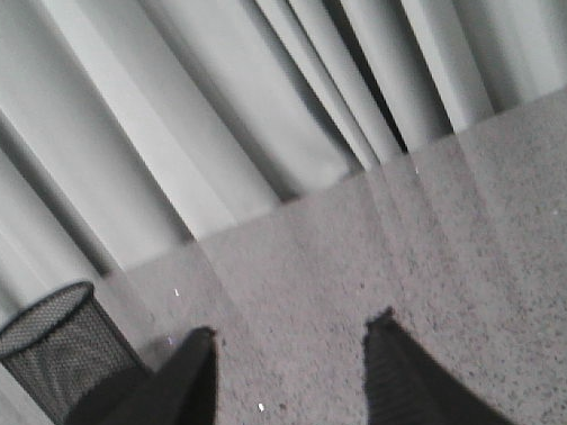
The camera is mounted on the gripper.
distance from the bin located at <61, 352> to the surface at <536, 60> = 55.4 centimetres
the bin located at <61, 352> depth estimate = 41.7 centimetres
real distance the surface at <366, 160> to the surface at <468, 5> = 20.3 centimetres
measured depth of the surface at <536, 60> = 60.6 centimetres
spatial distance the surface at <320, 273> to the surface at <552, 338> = 22.3 centimetres
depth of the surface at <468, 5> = 60.5 centimetres
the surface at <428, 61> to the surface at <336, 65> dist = 10.2 centimetres
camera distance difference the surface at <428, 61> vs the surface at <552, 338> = 32.0 centimetres
